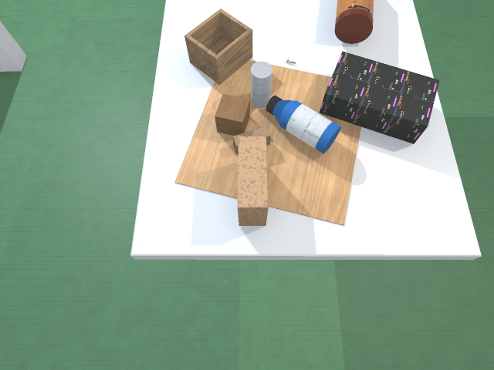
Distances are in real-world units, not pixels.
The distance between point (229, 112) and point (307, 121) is 12.5 centimeters.
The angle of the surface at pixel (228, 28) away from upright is 0 deg.
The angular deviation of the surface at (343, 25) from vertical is 0 deg.
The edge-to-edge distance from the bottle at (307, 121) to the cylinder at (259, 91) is 1.2 centimeters.
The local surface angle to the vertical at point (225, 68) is 0 deg.
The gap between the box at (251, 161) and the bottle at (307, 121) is 6.1 centimeters.
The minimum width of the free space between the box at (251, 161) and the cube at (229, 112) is 4.7 centimeters.
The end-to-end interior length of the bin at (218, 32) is 7.7 centimeters.
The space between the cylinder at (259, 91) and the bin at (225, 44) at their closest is 6.1 centimeters.
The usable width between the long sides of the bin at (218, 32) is 6.5 centimeters.
